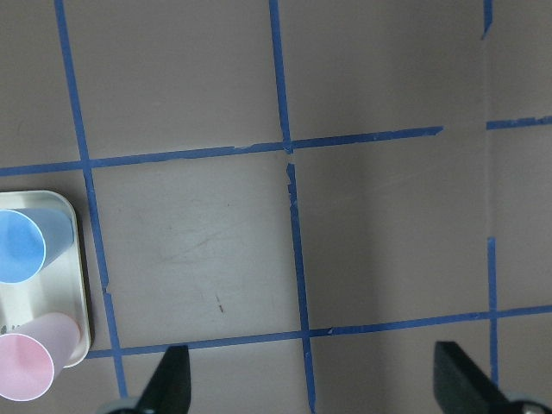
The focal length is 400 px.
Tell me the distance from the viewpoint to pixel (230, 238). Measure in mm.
Around 489 millimeters.
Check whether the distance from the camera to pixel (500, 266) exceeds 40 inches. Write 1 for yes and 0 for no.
0
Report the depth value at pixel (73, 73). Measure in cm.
About 45.8 centimeters.
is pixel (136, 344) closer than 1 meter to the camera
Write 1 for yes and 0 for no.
1
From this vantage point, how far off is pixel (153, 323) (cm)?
Close to 50.3 centimeters.
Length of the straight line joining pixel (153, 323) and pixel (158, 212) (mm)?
Just about 141 millimeters.
